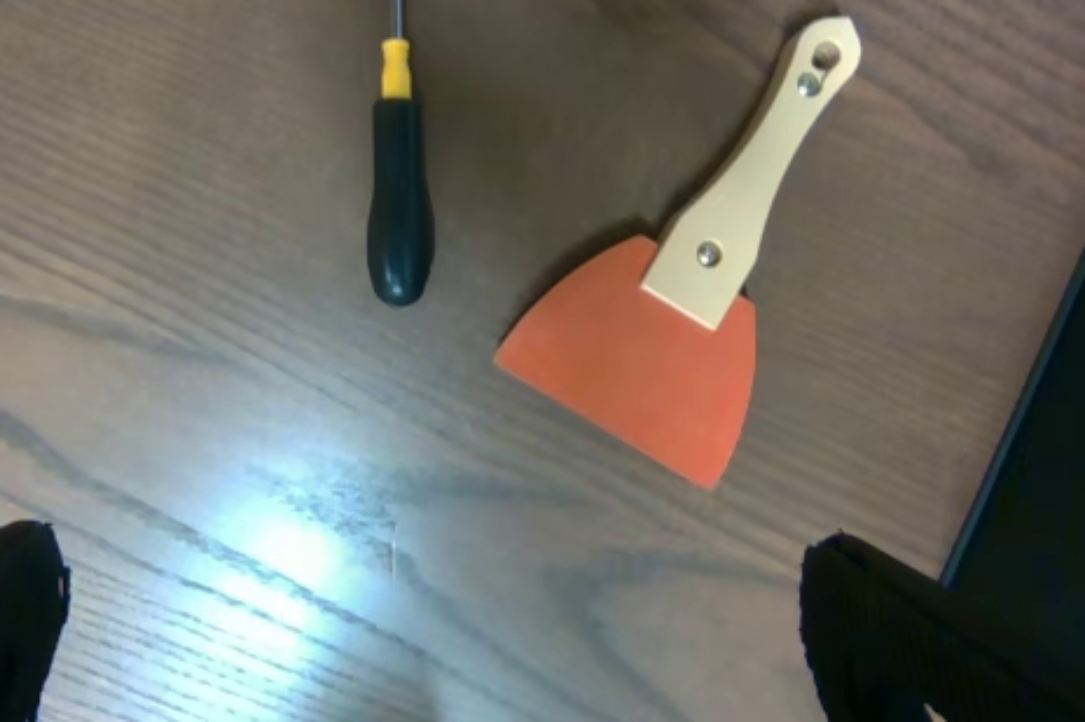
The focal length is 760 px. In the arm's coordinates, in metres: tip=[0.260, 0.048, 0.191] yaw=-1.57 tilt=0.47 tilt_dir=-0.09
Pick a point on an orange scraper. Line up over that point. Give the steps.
Orange scraper: pixel (632, 344)
Spot straight below the gripper: (411, 395)
Gap right in the picture: about 0.082 m
Gap up in the picture: about 0.021 m
Picture right, in the arm's axes = (cos(yaw), sin(yaw)) = (cos(-1.57), sin(-1.57)) = (0.001, -1.000)
Picture up, in the arm's axes = (-sin(yaw), cos(yaw)) = (1.000, 0.001)
Move = gap right * picture right + gap up * picture up = 0.082 * (0.001, -1.000) + 0.021 * (1.000, 0.001) = (0.021, -0.082) m
Target = tip + move = (0.260, 0.048) + (0.021, -0.082) = (0.281, -0.034) m
Distance to move = sqrt(0.021^2 + (-0.082)^2) = 0.085 m
Lined up to begin with (within 0.02 m)? 0.085 >= 0.02, so no
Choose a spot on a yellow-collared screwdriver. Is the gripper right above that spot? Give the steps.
Yellow-collared screwdriver: pixel (398, 232)
Spot straight below the gripper: (411, 395)
Gap right in the picture: about -0.005 m
Gap up in the picture: about 0.061 m
Picture right, in the arm's axes = (cos(yaw), sin(yaw)) = (cos(-1.57), sin(-1.57)) = (0.001, -1.000)
Picture up, in the arm's axes = (-sin(yaw), cos(yaw)) = (1.000, 0.001)
Move = gap right * picture right + gap up * picture up = -0.005 * (0.001, -1.000) + 0.061 * (1.000, 0.001) = (0.061, 0.005) m
Target = tip + move = (0.260, 0.048) + (0.061, 0.005) = (0.321, 0.053) m
Distance to move = sqrt(0.061^2 + 0.005^2) = 0.061 m
Lined up (within 0.02 m)? 0.061 >= 0.02, so no
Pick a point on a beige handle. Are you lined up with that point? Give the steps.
Beige handle: pixel (709, 241)
Spot straight below the gripper: (411, 395)
Gap right in the picture: about 0.111 m
Gap up in the picture: about 0.060 m
Picture right, in the arm's axes = (cos(yaw), sin(yaw)) = (cos(-1.57), sin(-1.57)) = (0.001, -1.000)
Picture up, in the arm's axes = (-sin(yaw), cos(yaw)) = (1.000, 0.001)
Move = gap right * picture right + gap up * picture up = 0.111 * (0.001, -1.000) + 0.060 * (1.000, 0.001) = (0.060, -0.111) m
Target = tip + move = (0.260, 0.048) + (0.060, -0.111) = (0.320, -0.063) m
Distance to move = sqrt(0.060^2 + (-0.111)^2) = 0.126 m
Lined up (within 0.02 m)? 0.126 >= 0.02, so no
